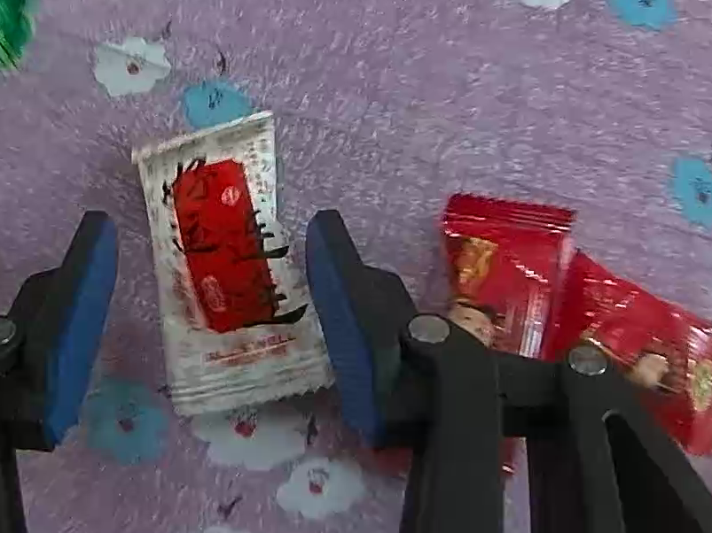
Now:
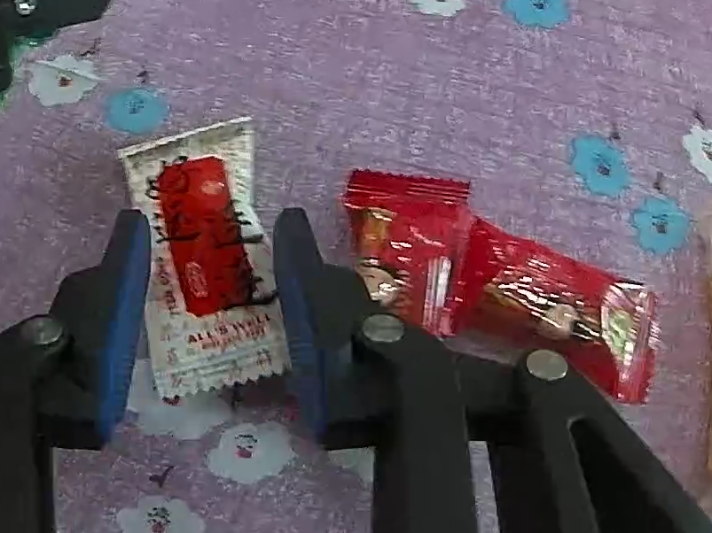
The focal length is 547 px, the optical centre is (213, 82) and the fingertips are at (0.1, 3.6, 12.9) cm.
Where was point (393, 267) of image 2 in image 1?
[491, 309]
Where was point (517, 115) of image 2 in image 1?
[621, 130]
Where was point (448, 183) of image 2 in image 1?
[551, 210]
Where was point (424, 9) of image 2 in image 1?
[527, 0]
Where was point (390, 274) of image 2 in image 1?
[487, 316]
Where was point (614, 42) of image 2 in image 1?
out of view
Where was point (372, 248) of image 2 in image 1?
[470, 284]
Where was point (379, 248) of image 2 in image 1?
[478, 285]
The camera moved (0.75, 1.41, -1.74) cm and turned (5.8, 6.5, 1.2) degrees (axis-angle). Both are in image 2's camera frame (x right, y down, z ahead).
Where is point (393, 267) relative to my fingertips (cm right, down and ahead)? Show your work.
In image 1: (491, 309)
Lens distortion: too large to triangulate
Depth ≈ 11.5 cm
Right of the camera ≈ 4.1 cm
Down from the camera ≈ 4.2 cm
From the fingertips = (right, down, depth) - fingertips = (4.1, 4.2, 11.5) - (0.1, 3.6, 12.9) = (4.0, 0.6, -1.4) cm
Between the fingers? maybe
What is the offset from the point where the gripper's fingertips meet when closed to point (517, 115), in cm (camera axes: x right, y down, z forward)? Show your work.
In image 1: (621, 130)
Lens distortion: significant, but it mostly cancels in the depth
Corrected for the turn = (621, 130) rotated by (-5.8, -6.5, -1.2) degrees = (537, 173)
Parallax in y = 173 - 115 = 58 px
Pixels from centre = 173 - 82 = 91 px
Depth = (focal length × move down - pixels from centre × move ahead) / parallax = (547 × 1.41 - 91 × (-1.74)) / 58 = (771.27 - (-158.34)) / 58 = 929.61 / 58 = 16.0 cm
Right of the camera ≈ 10.0 cm
Down from the camera ≈ 1.1 cm
From the fingertips = (right, down, depth) - fingertips = (10.0, 1.1, 16.0) - (0.1, 3.6, 12.9) = (9.9, -2.5, 3.1) cm
Between the fingers? no
